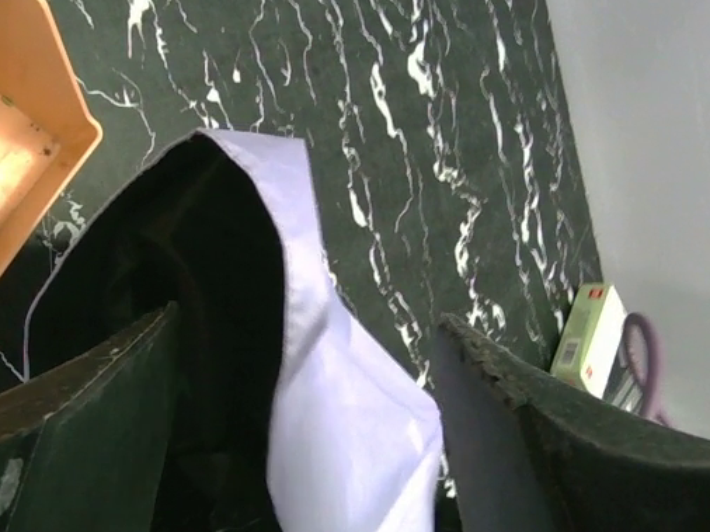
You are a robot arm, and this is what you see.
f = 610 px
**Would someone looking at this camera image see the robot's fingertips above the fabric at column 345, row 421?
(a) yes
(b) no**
(a) yes

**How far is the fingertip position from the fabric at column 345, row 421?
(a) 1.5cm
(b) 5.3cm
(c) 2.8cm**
(b) 5.3cm

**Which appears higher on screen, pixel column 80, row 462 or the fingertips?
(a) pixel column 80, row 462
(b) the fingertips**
(b) the fingertips

